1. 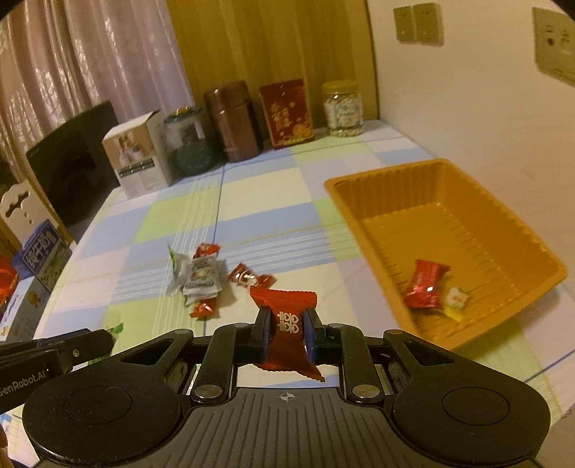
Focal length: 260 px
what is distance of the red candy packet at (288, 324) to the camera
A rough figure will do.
13 cm
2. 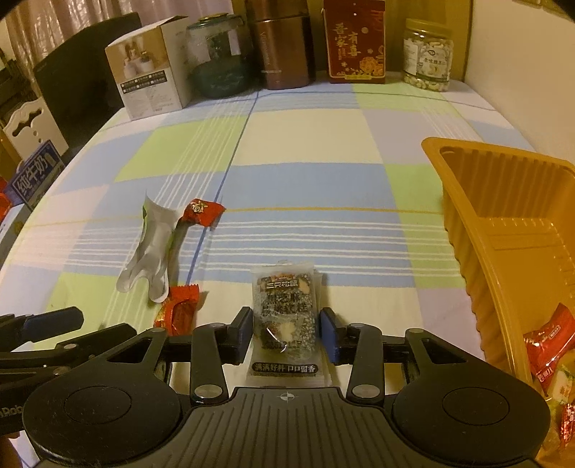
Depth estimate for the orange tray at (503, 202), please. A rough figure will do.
19 cm
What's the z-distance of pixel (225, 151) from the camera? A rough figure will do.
32 cm
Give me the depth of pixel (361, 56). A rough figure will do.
37 cm
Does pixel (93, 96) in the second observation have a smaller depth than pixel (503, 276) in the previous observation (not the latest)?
no
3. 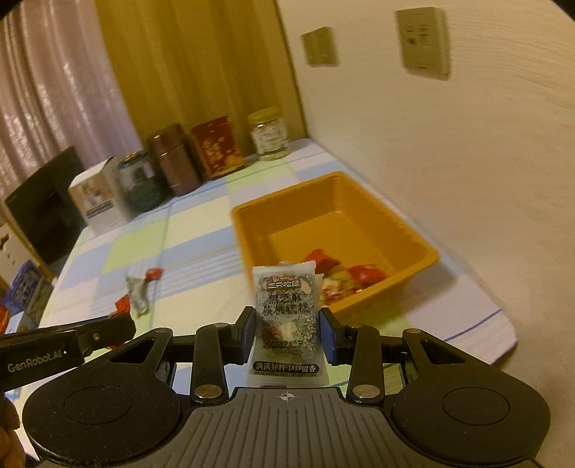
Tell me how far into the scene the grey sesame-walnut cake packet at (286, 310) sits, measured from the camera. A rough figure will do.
14 cm
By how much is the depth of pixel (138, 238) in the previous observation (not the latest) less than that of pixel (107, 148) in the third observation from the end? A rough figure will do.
28 cm
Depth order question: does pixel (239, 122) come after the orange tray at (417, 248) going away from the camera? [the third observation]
yes
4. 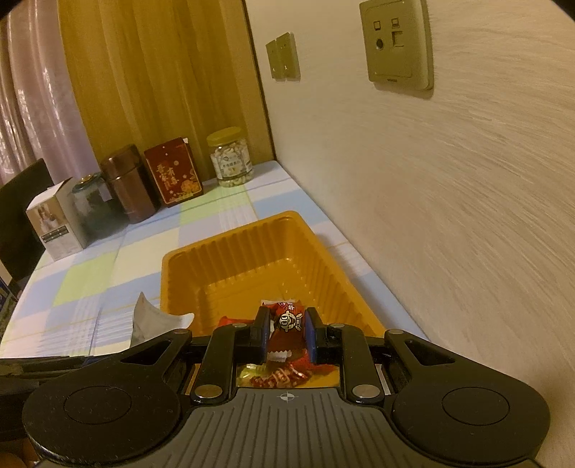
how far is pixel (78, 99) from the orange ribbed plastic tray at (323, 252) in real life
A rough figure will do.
74 cm
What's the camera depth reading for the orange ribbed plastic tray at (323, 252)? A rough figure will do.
32 cm
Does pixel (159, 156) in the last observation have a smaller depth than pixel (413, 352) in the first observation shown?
no
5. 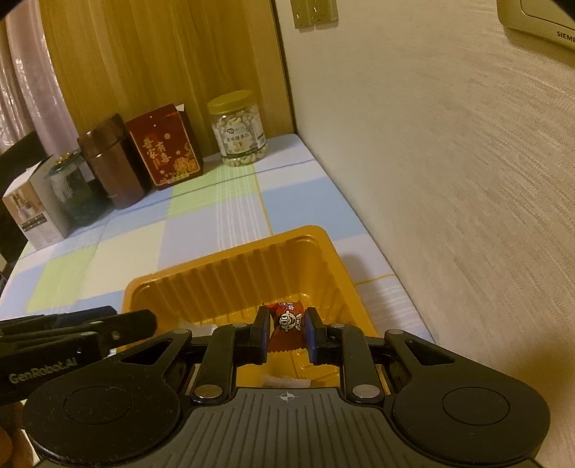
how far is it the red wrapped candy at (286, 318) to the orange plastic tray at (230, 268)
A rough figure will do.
14 cm
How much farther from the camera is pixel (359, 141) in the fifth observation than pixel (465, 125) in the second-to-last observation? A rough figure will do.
15 cm
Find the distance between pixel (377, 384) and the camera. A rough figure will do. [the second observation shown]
6 cm
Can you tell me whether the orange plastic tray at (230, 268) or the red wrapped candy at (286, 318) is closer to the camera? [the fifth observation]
the red wrapped candy
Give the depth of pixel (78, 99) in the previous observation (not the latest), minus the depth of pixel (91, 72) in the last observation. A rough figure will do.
11 cm
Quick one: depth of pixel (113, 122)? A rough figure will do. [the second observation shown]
47 cm
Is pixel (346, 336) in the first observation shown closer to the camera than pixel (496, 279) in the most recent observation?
yes
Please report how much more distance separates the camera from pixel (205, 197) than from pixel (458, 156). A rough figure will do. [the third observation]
41 cm
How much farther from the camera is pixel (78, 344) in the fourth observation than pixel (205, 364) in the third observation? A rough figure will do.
27 cm
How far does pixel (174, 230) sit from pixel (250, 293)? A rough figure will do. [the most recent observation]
21 cm
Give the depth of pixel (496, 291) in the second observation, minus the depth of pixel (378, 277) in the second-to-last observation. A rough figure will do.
-27 cm
